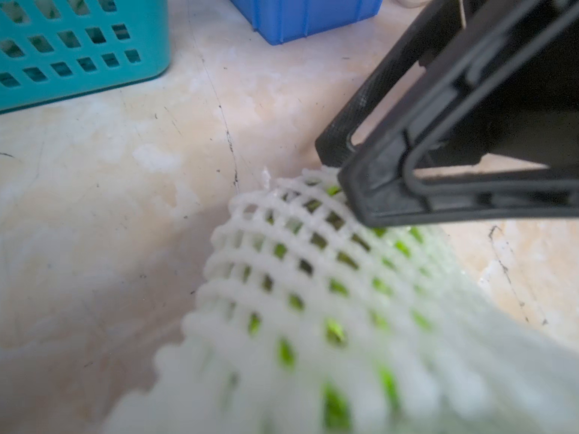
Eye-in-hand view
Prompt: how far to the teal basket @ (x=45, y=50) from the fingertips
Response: About 0.179 metres from the teal basket @ (x=45, y=50).

